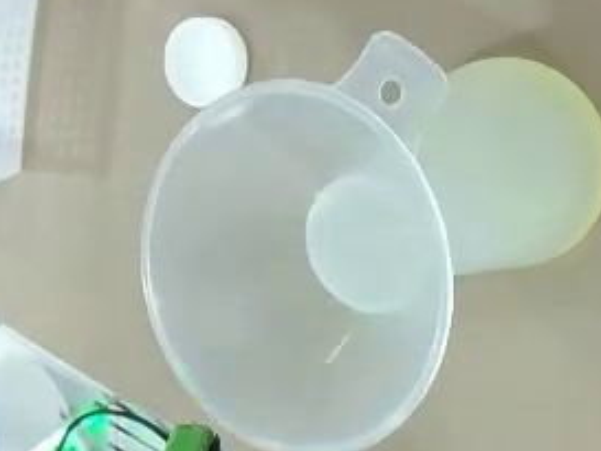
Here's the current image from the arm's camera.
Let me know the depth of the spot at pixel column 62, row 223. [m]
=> 0.573
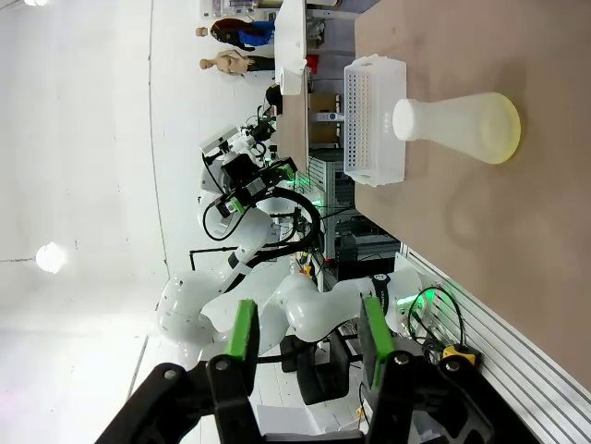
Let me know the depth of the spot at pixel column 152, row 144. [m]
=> 4.115
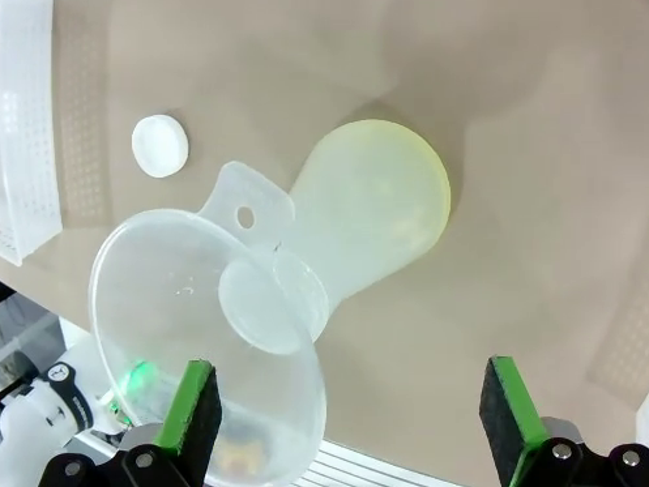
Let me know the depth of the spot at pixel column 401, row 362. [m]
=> 0.379
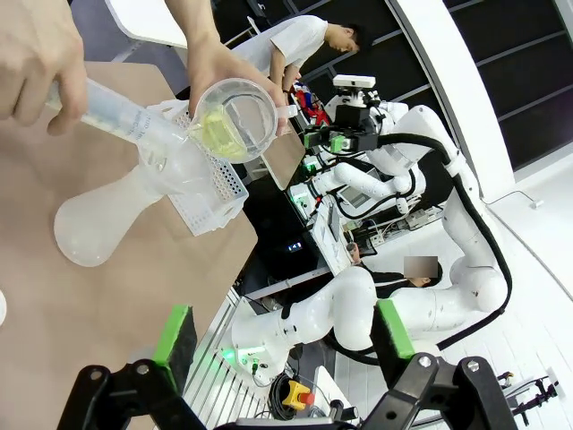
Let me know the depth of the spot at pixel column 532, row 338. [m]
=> 1.956
